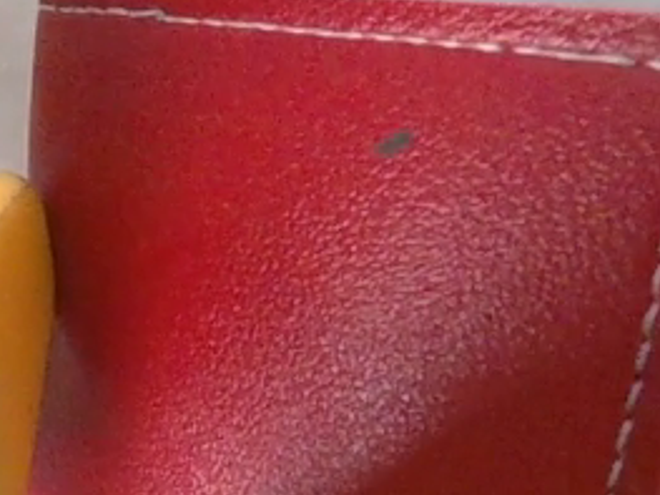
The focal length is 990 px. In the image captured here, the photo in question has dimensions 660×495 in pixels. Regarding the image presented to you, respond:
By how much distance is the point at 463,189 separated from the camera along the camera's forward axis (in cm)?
7.7

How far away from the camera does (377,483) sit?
85 mm

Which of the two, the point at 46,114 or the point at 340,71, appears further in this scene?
the point at 46,114

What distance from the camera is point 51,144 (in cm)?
10.6

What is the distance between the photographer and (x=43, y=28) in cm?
10.5

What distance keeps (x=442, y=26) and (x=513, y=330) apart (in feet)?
0.076

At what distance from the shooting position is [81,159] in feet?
0.339

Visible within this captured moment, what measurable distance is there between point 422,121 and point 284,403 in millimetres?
29

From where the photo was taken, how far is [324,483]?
0.088 metres

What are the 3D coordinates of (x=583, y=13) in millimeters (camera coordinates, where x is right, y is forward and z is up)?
(17, 70, 16)

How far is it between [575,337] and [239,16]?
40 millimetres

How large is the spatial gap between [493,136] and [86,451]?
2.35 inches

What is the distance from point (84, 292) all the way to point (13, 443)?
0.070 feet

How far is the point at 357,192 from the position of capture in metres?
0.083

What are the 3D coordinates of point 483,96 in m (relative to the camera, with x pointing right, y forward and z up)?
(0.011, 0.075, 0.011)

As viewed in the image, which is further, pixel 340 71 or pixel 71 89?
pixel 71 89

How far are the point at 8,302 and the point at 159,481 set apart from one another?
25 mm

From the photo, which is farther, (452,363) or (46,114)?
(46,114)

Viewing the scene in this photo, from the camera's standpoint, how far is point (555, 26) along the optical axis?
71 mm

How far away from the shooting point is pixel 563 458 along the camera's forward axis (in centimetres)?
7.5

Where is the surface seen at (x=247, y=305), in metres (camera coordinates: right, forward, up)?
(-0.008, 0.092, -0.005)
